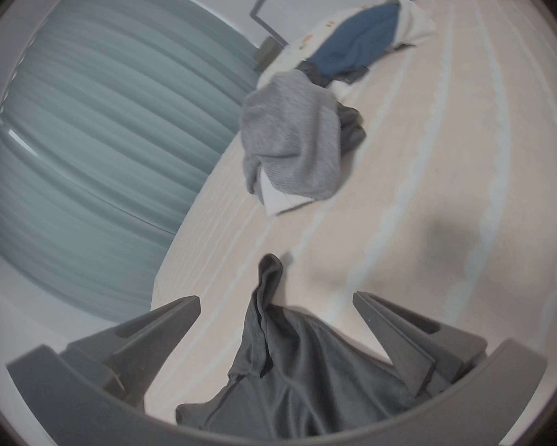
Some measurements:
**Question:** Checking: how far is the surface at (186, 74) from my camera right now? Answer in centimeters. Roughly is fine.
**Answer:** 85 centimeters

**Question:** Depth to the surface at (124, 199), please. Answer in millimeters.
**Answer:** 1015 millimeters

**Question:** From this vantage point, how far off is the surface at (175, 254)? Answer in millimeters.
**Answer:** 771 millimeters

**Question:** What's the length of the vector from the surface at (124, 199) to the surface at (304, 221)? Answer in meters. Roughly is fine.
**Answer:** 1.49 meters

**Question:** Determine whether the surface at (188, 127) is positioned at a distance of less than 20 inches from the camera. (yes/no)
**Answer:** No

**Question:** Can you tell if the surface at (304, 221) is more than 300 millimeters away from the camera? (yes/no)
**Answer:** No

